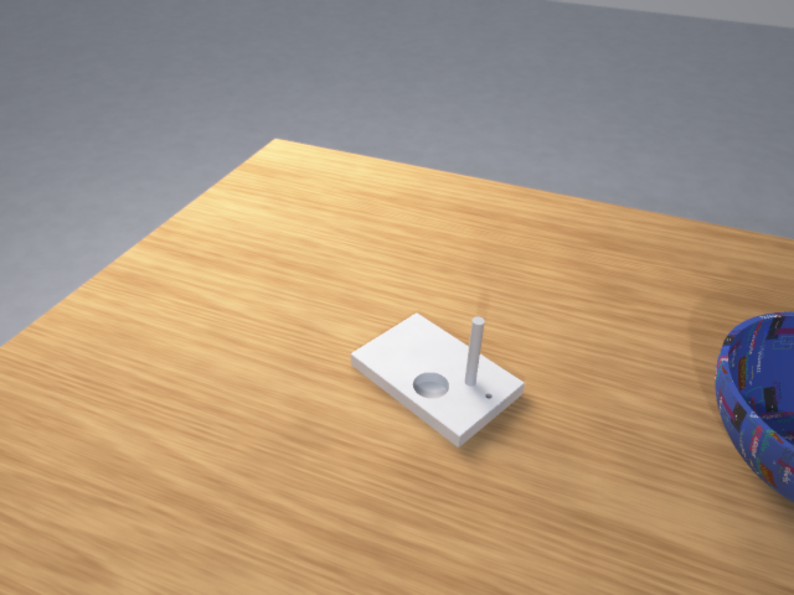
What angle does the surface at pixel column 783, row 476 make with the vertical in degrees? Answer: 20
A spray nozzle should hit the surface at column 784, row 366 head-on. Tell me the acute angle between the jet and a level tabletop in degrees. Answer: 31
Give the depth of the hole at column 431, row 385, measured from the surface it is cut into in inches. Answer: 0.4
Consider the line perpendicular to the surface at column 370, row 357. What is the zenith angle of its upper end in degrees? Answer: 1
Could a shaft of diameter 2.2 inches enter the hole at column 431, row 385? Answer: no
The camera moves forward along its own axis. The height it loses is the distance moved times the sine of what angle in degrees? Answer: 38
